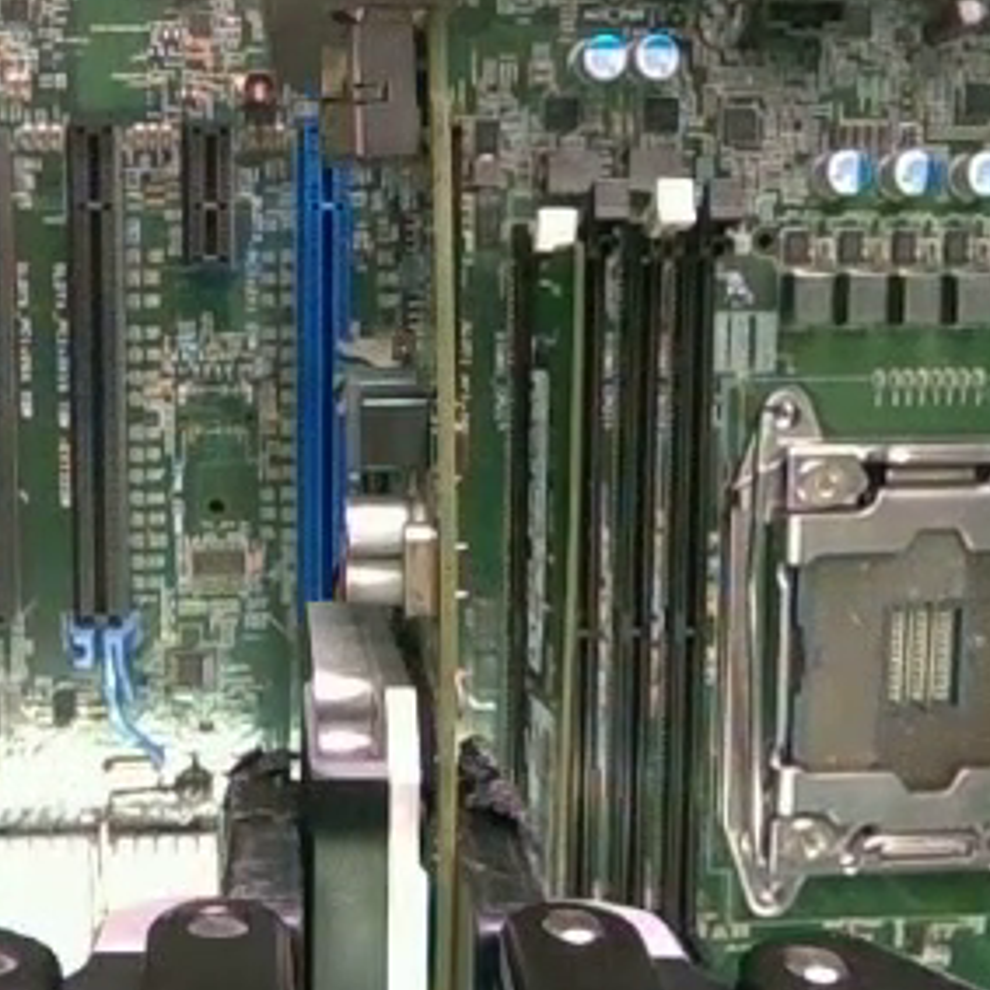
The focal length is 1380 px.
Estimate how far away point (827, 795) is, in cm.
26.3
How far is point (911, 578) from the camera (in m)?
0.262
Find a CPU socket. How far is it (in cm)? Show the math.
Position in the image: (914, 631)
Edge pixels: (918, 442), (918, 869)
Size in pixels = 869 - 442 = 427 px
Actual size ≈ 8.3 cm
Distance = focal length × actual size / size in pixels = 1380 × 8.3 / 427 = 26.8 cm
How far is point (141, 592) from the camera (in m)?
0.258
